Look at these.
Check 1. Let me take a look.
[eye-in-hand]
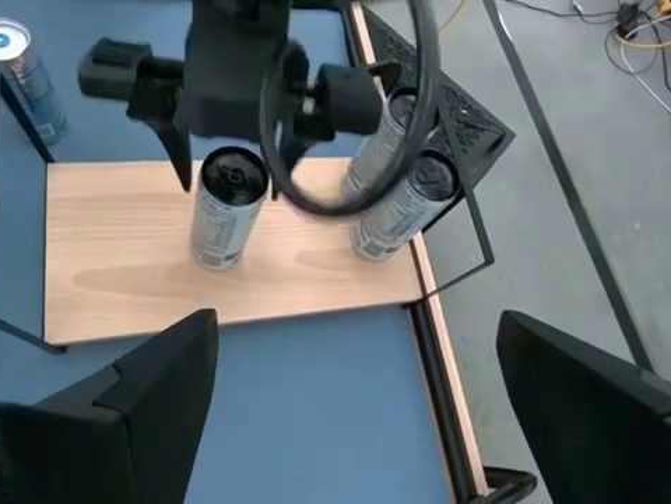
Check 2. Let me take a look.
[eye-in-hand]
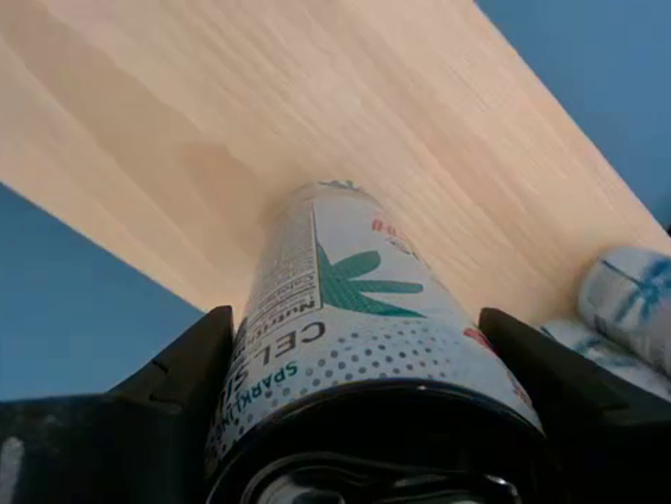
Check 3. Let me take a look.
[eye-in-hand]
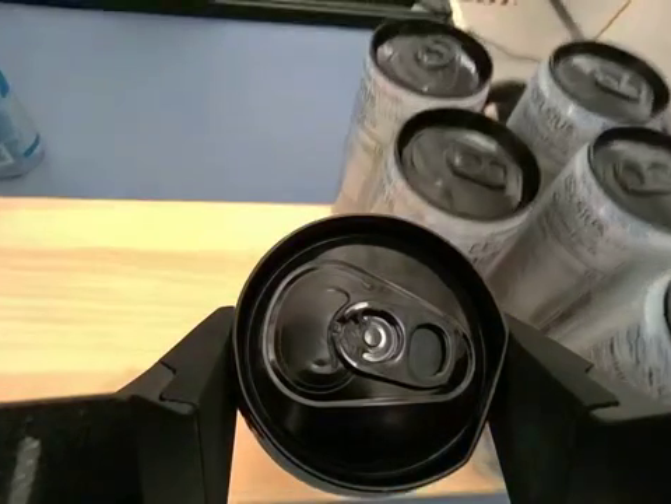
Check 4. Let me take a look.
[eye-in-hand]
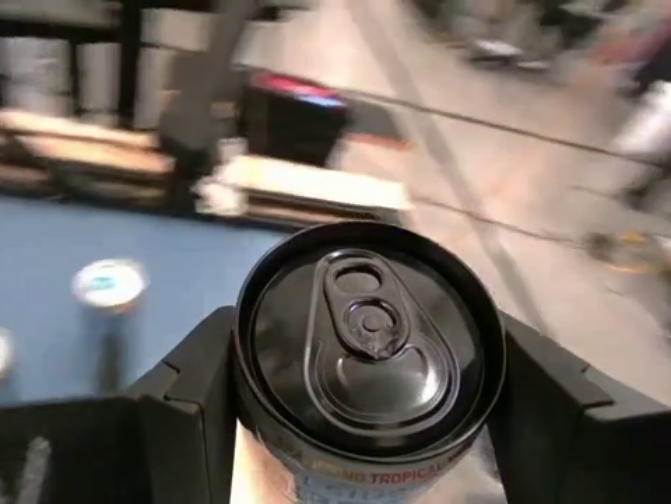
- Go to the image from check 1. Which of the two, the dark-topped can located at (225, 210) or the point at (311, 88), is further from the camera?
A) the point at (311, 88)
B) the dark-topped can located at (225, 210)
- B
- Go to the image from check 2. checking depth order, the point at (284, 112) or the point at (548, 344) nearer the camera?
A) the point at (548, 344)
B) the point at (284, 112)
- A
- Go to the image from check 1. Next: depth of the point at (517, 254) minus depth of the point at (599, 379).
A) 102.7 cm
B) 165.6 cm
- B
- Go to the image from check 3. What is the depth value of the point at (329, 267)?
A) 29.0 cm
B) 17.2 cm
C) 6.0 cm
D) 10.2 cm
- D
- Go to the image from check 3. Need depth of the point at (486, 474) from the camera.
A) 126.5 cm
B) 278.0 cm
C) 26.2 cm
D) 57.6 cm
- C
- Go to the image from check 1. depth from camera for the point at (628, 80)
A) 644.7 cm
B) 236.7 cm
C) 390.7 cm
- B
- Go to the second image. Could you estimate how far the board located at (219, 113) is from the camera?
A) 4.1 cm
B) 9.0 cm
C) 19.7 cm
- C
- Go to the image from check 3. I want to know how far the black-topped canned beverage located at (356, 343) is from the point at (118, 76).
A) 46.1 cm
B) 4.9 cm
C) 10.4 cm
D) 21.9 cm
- A
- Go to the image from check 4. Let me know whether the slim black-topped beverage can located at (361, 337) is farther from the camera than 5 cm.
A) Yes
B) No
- A
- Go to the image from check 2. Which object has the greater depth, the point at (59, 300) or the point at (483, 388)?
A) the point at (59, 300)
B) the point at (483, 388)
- A
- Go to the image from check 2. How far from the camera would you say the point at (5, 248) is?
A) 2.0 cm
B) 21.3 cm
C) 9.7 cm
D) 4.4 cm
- B
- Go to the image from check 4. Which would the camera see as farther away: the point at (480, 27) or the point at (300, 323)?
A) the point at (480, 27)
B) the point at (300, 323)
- A
